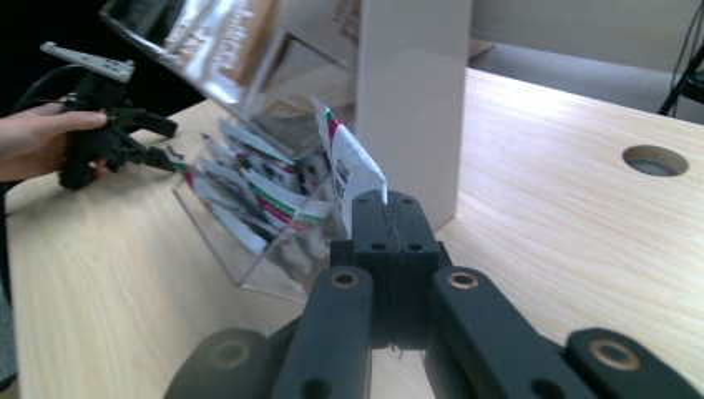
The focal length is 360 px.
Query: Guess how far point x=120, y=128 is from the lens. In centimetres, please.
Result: 40.8 centimeters
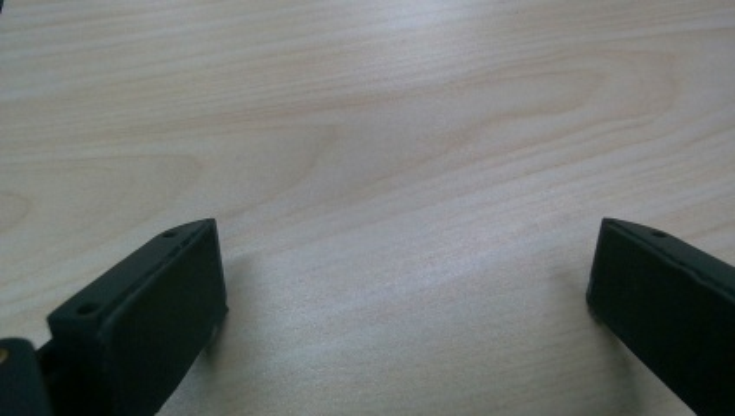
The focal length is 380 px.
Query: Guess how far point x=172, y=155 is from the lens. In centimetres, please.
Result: 14.3 centimeters
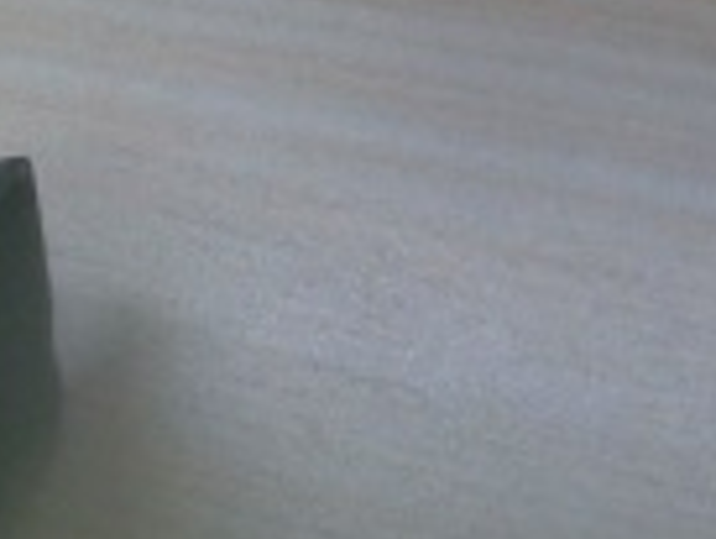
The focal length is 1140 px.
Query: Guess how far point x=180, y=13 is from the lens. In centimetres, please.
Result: 11.8 centimeters
